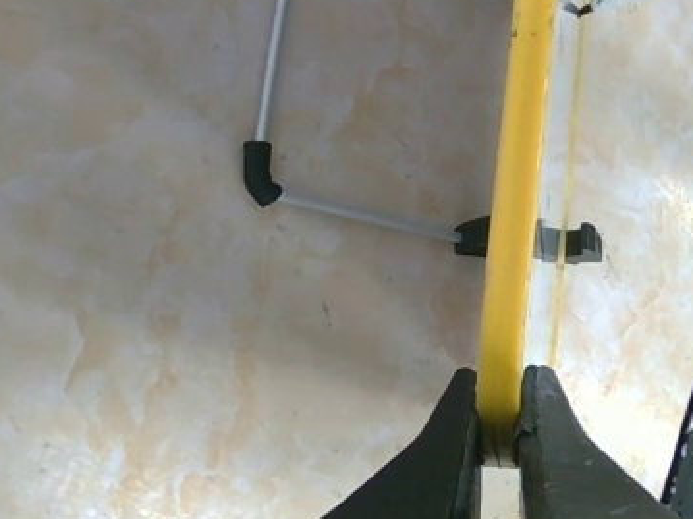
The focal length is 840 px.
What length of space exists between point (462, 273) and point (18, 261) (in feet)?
0.606

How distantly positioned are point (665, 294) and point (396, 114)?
196 millimetres

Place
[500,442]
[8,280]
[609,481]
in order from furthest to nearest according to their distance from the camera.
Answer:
[8,280], [500,442], [609,481]

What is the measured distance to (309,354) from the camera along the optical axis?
35.0 centimetres

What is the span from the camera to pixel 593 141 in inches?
17.30

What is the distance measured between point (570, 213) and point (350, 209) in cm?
13.1

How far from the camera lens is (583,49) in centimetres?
44.2

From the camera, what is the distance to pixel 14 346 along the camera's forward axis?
0.301 meters

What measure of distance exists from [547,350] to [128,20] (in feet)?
0.784

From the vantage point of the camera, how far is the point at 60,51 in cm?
31.7

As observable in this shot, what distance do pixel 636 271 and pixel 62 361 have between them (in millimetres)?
293

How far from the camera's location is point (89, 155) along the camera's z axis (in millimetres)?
318

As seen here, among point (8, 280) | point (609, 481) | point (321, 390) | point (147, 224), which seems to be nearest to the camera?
point (609, 481)

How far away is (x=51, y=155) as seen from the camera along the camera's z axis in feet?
1.024

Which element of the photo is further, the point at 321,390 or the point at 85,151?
the point at 321,390

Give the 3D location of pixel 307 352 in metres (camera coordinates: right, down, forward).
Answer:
(-0.014, 0.038, 0.349)

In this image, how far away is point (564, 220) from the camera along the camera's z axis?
1.394 ft

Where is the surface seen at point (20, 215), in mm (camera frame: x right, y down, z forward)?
(-107, -15, 305)

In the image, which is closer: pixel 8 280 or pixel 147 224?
pixel 8 280

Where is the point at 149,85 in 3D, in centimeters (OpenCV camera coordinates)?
(-7.1, -6.4, 33.0)

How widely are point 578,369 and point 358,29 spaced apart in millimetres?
200

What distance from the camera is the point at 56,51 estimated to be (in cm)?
31.6

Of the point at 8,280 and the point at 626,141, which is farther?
the point at 626,141
